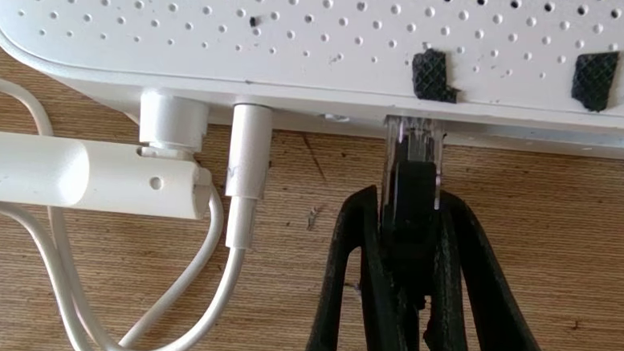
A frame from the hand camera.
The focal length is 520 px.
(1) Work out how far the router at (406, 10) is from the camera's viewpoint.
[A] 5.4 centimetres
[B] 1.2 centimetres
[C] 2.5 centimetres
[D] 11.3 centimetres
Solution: D
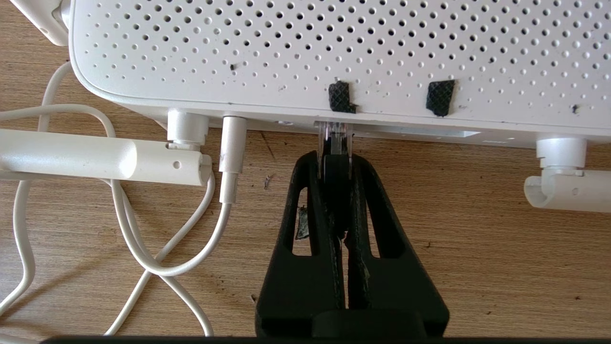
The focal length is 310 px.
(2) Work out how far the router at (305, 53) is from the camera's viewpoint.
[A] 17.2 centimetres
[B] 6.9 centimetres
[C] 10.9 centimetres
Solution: C
